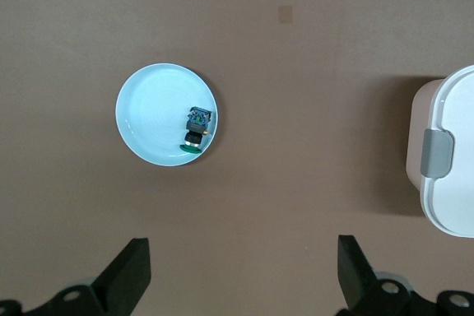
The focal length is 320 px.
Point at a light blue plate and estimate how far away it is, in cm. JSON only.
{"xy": [156, 99], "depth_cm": 57.7}
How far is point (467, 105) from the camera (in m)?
0.40
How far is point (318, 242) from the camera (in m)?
0.60
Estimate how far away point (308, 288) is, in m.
0.62
